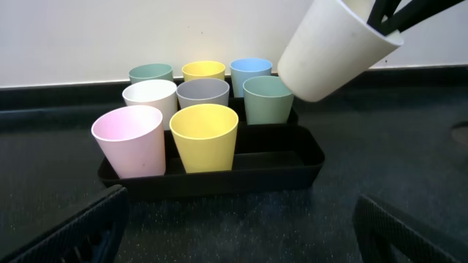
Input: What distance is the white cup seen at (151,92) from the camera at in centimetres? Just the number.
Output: 36.0
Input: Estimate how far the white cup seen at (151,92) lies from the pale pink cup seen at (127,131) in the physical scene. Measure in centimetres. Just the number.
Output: 8.7
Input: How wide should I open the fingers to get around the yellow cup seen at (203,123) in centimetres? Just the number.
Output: 6.5
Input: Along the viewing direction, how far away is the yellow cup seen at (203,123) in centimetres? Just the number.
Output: 30.4
